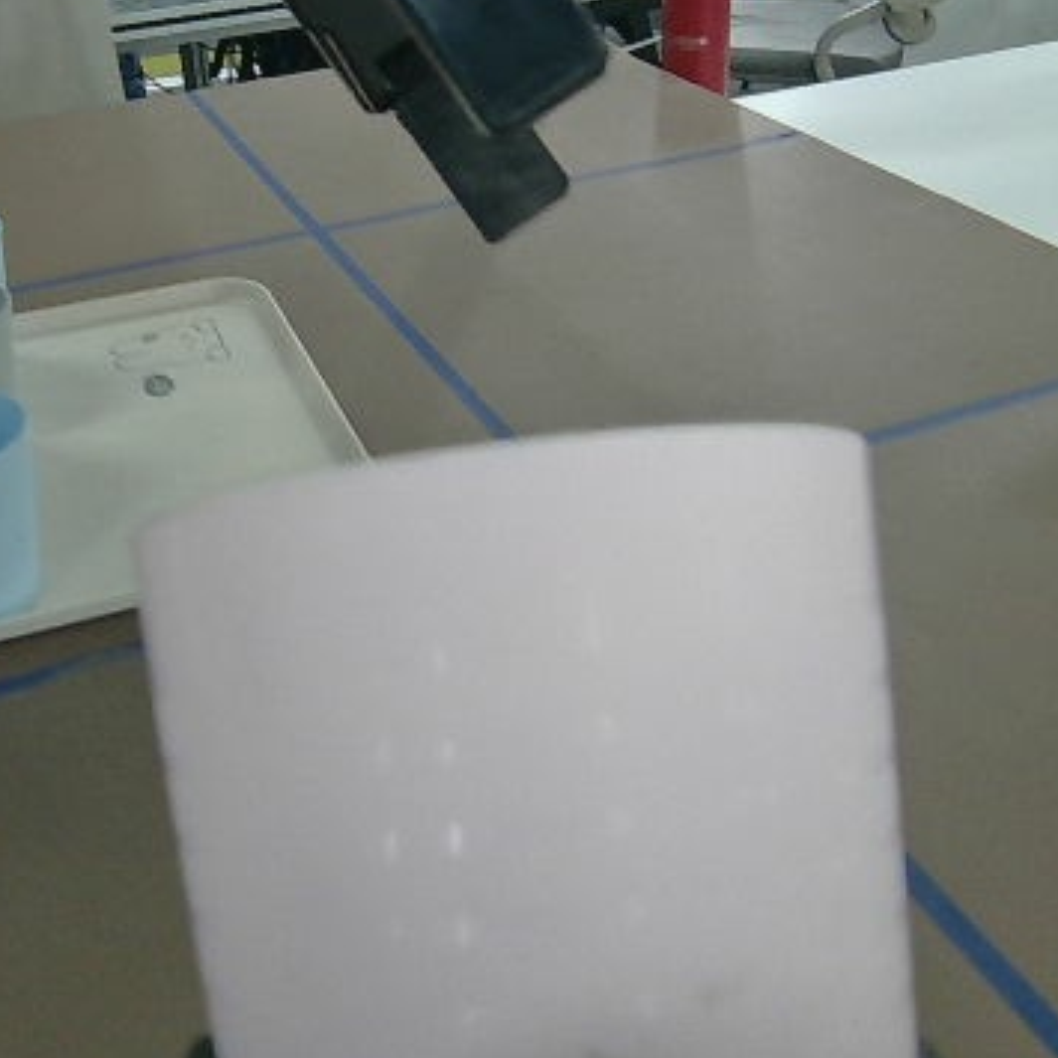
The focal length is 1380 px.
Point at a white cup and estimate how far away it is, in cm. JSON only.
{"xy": [529, 740], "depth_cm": 11.4}
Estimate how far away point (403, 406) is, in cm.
72.1
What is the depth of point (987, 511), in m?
0.61
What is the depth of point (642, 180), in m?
1.00
